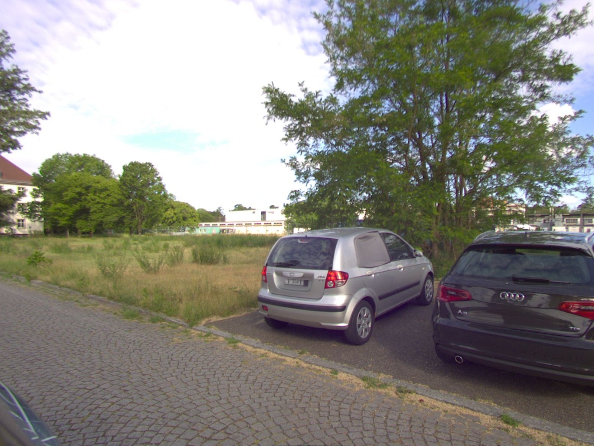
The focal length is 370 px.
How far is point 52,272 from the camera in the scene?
12897mm

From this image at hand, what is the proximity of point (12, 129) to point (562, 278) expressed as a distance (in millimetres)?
63130

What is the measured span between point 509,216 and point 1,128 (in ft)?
203

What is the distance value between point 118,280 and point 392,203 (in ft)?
24.9

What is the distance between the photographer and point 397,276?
5431 millimetres

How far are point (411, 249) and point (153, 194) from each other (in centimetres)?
5611

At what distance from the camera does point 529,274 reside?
3.28m

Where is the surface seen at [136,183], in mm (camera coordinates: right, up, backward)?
(-22941, 5525, -53968)

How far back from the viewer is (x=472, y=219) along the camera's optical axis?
14835mm

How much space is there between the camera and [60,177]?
65.2 metres

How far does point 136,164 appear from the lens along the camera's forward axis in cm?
5568

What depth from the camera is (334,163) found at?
333 inches

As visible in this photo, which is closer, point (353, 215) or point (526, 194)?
point (353, 215)

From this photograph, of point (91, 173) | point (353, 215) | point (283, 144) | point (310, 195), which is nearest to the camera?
point (283, 144)

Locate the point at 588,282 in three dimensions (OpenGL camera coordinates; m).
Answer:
(2.37, -0.47, -2.91)

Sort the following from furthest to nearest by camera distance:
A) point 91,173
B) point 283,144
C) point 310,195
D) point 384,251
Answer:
point 91,173
point 310,195
point 283,144
point 384,251

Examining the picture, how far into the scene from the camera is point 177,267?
1392 cm

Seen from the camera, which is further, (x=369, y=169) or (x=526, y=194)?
(x=526, y=194)

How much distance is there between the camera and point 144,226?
55.0 m

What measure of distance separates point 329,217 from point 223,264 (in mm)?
6538

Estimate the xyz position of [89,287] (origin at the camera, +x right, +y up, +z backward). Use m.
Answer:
(-5.13, -1.55, -9.40)

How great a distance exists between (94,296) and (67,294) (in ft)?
4.38

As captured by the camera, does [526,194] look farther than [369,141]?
Yes
